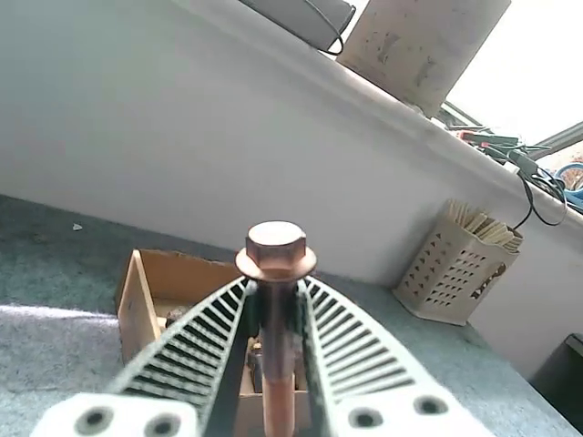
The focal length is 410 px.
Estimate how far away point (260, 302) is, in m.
0.123
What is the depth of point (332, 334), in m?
0.100
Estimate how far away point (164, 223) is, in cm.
49.8
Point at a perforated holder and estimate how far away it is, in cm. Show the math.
Position in the image: (454, 270)
Opposite edges: (427, 318), (477, 238)
Size in the image = √((477 - 427)² + (318 - 238)²) = 94 px
True size ≈ 15.4 cm
Distance = focal length · true size / size in the image = 410 · 15.4 / 94 = 67.2 cm
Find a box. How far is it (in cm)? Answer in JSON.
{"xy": [162, 281], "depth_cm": 37.3}
